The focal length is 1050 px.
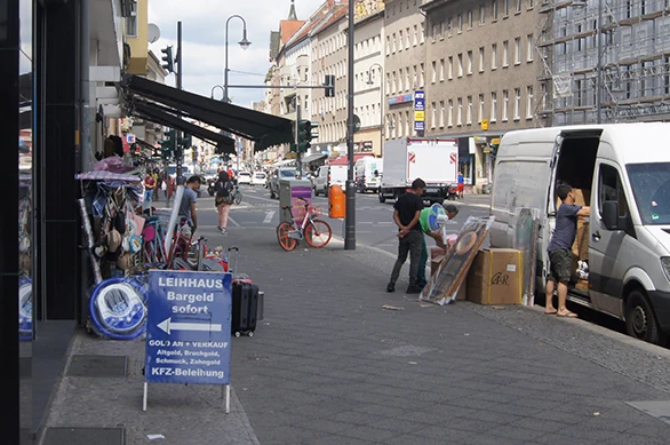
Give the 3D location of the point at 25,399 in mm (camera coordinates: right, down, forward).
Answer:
(-1743, 999, 5921)

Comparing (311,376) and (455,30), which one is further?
(455,30)

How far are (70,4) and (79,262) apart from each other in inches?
107

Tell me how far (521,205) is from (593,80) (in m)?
39.5

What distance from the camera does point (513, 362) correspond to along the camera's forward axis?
9.68 meters

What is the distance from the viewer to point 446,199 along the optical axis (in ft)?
174

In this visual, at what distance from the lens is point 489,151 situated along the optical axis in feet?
220

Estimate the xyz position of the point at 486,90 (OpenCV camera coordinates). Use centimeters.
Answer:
(995, -865, 6950)

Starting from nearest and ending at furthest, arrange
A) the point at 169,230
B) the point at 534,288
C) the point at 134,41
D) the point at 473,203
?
the point at 169,230, the point at 534,288, the point at 134,41, the point at 473,203

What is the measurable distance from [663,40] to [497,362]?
39.3 m

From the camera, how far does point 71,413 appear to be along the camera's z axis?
7343mm

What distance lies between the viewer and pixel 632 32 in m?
48.8

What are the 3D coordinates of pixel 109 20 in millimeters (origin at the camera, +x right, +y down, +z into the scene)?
(-4006, -3590, 18460)

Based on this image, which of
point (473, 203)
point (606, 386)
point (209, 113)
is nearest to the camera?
point (606, 386)

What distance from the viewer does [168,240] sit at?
39.7ft

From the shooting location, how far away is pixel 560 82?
2195 inches

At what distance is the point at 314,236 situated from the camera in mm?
24172

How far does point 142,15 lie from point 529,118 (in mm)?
33967

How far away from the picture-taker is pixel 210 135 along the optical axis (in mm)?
22805

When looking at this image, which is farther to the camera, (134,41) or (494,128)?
(494,128)

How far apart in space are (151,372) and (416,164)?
45734 millimetres

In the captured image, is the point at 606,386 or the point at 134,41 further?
the point at 134,41

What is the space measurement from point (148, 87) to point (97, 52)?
572cm
